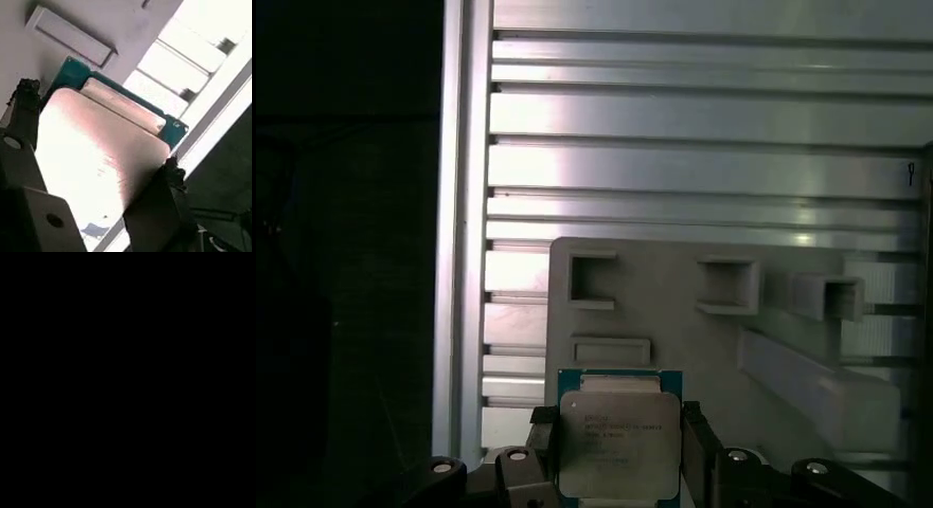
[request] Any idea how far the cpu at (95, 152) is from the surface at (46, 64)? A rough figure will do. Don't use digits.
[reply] sixteen centimetres
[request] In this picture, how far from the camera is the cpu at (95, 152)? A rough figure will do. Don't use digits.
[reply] fifteen centimetres
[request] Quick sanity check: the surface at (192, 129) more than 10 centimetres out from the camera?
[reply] yes
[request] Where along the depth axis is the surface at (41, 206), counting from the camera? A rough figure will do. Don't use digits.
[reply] nine centimetres
